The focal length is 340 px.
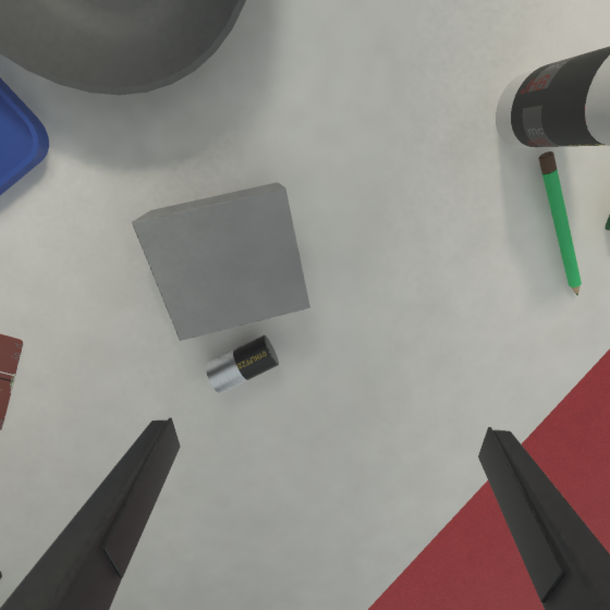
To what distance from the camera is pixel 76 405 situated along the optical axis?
0.887 ft

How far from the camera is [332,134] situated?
22.5cm

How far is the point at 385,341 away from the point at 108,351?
0.220m

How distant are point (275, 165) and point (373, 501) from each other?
0.358 metres

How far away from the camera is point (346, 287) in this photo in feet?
0.887

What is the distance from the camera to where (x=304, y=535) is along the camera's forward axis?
0.382 meters

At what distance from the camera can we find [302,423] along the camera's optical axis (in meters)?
0.317

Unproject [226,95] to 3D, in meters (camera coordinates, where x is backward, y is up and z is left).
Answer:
(-0.206, 0.126, 0.047)

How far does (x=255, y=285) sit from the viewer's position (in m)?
0.209

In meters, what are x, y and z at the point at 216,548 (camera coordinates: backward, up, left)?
(-0.365, -0.259, 0.094)

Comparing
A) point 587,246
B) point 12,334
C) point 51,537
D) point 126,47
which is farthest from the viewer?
point 51,537

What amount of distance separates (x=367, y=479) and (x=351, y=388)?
12.4cm

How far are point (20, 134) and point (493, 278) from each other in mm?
344

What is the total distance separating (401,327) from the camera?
295 mm

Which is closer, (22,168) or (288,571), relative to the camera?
(22,168)

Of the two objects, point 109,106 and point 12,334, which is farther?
point 12,334

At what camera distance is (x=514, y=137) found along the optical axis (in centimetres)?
23.3
